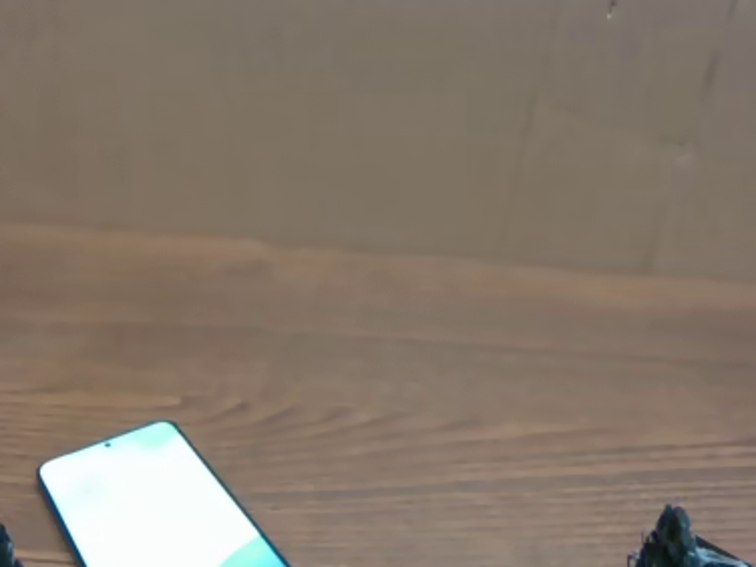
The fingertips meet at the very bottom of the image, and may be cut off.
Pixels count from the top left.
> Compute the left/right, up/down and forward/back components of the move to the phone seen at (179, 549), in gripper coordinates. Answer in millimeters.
71 mm to the left / 145 mm down / 146 mm forward
